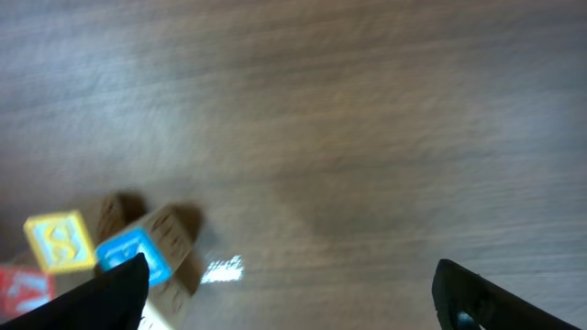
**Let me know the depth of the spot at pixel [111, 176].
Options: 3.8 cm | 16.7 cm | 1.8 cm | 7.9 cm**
16.7 cm

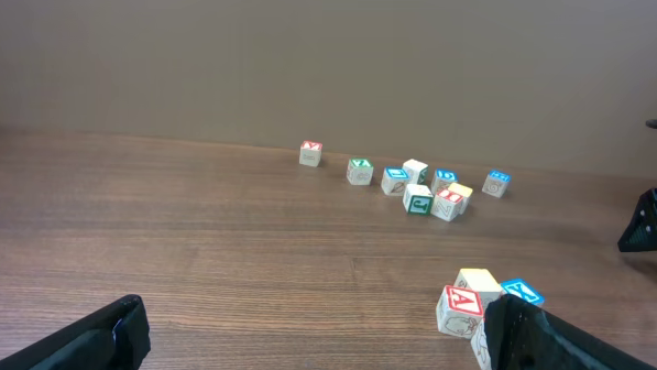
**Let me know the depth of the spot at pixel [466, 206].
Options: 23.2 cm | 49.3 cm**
49.3 cm

